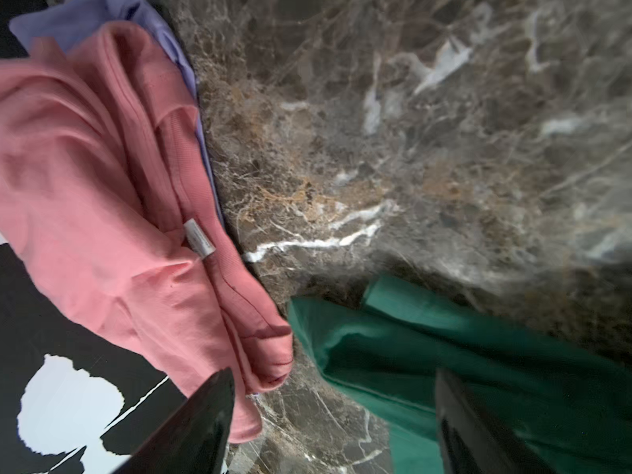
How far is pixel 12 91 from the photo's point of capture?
13.1cm

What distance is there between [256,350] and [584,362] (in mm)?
187

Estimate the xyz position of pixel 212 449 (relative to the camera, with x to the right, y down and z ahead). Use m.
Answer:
(-0.032, 0.061, 0.086)

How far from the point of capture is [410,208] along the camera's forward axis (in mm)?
116

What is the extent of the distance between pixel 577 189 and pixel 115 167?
0.682 feet

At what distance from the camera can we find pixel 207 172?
0.181 metres

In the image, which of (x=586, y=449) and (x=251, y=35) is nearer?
(x=586, y=449)

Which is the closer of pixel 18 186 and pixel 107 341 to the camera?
pixel 18 186

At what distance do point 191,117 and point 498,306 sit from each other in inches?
7.49

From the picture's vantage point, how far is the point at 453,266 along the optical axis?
0.375 ft

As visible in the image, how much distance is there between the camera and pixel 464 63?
88 mm

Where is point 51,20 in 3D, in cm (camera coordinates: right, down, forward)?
(-16.3, -12.6, 16.9)

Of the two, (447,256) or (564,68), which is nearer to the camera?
(564,68)

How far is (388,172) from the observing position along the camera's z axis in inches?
4.55

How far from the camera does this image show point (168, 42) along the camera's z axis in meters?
0.154

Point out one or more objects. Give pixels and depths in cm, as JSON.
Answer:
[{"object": "lavender t-shirt", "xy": [75, 18], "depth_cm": 16.9}]

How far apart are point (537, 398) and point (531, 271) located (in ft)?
0.144

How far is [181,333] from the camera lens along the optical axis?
17.7cm
